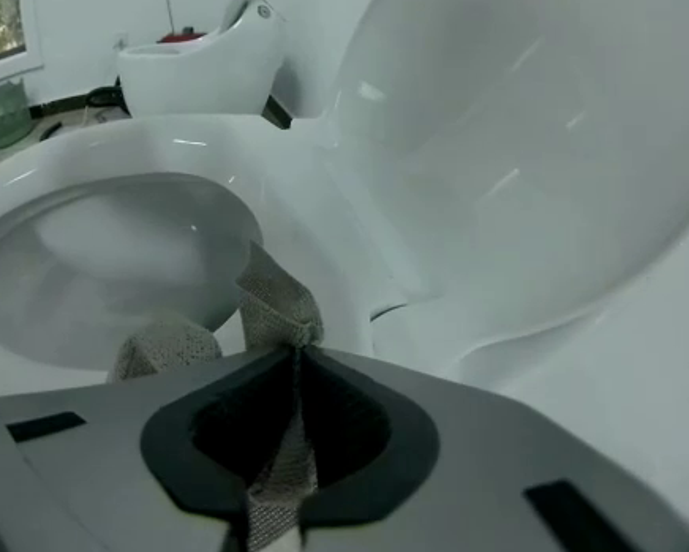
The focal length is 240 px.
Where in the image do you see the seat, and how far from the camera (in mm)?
(307, 201), 212 mm

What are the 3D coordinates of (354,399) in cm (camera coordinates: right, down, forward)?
(0.4, 4.2, 8.1)

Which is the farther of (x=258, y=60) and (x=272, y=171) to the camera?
(x=258, y=60)

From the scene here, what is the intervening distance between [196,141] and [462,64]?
296 mm

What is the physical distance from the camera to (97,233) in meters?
0.207

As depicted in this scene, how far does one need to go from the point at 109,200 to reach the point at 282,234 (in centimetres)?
23.3

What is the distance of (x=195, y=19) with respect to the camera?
2.439ft

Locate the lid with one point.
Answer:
(547, 59)

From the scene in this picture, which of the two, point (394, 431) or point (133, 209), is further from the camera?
point (133, 209)

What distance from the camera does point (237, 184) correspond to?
0.719 ft

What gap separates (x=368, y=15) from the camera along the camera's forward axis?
195mm

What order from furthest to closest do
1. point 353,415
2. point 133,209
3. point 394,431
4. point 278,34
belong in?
point 278,34 → point 133,209 → point 353,415 → point 394,431

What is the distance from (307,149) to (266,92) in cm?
84.3

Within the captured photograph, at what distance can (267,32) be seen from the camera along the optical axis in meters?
0.547

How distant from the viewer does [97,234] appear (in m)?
0.208

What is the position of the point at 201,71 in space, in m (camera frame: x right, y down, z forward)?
(-0.488, -0.713, 0.556)

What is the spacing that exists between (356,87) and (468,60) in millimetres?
140

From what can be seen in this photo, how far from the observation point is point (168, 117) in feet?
0.666

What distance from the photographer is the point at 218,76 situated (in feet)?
1.967

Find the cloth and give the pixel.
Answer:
(280,312)
